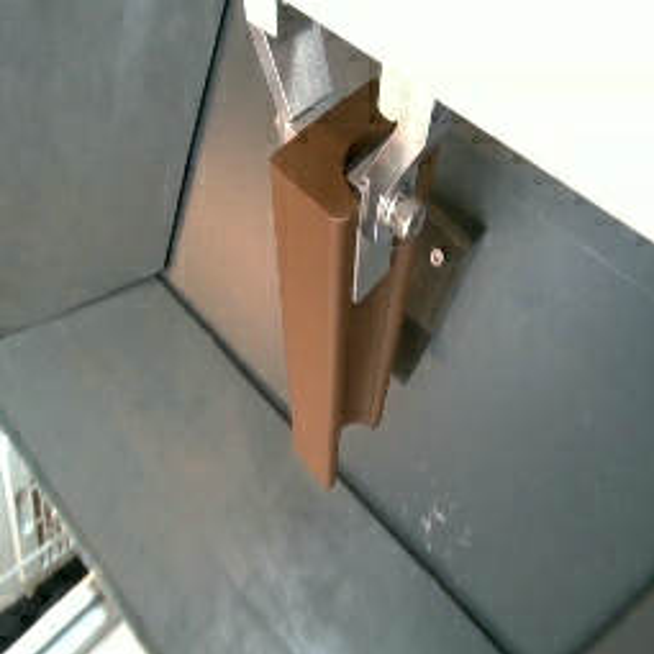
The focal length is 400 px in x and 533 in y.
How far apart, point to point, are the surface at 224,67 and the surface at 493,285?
294mm
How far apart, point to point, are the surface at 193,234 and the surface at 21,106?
178mm
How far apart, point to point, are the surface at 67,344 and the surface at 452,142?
448mm
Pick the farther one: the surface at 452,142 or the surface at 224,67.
the surface at 224,67
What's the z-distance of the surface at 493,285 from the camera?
311mm
